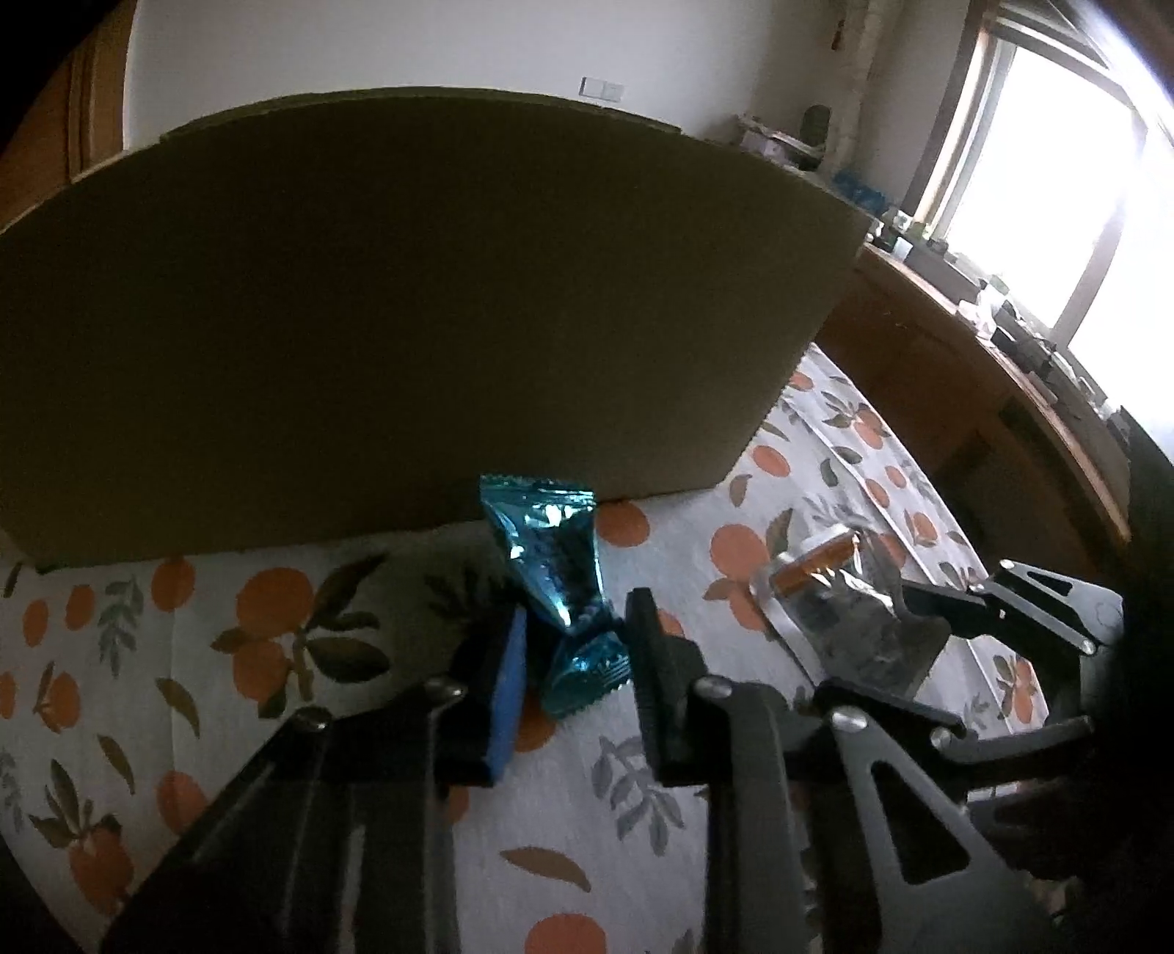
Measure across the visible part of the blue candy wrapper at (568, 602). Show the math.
Physical size ≈ 6.4 cm
Opposite edges: (532, 479), (597, 699)
Apparent size = √((597 - 532)² + (699 - 479)²) = 229 px
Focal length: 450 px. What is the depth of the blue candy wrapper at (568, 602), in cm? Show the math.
Distance from the camera = focal length × physical size / apparent size = 450 × 6.4 / 229 = 12.6 cm
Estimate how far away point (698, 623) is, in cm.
14.2
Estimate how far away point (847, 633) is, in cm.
13.9
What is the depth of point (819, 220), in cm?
8.7
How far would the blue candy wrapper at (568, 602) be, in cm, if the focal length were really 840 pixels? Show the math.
Distance from the camera = focal length × physical size / apparent size = 840 × 6.4 / 229 = 23.5 cm
